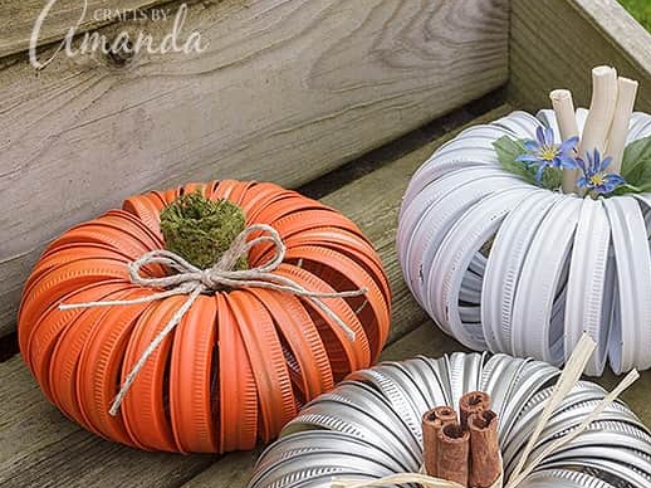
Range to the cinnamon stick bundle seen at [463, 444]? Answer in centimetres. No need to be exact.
59 centimetres or so.
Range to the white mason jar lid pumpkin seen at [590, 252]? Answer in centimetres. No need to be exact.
70 centimetres or so.
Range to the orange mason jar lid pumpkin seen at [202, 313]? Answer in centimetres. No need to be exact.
69 centimetres or so.
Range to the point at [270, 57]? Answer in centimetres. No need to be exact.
86 centimetres or so.
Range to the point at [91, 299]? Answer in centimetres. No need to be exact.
69 centimetres or so.
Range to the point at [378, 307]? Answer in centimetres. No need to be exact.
74 centimetres or so.
